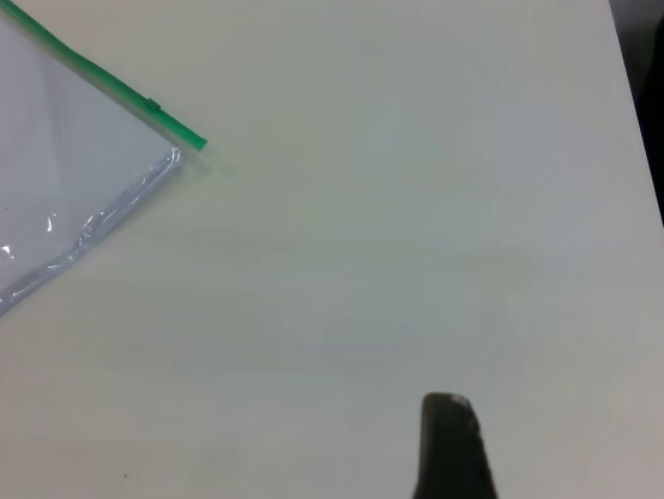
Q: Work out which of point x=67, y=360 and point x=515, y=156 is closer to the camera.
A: point x=67, y=360
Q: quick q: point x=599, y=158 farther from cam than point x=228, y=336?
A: yes
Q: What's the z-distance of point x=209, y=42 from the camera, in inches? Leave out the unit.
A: 25.1
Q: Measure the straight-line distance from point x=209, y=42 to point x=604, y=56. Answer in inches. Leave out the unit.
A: 13.9
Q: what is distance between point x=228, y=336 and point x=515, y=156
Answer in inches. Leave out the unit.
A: 11.0
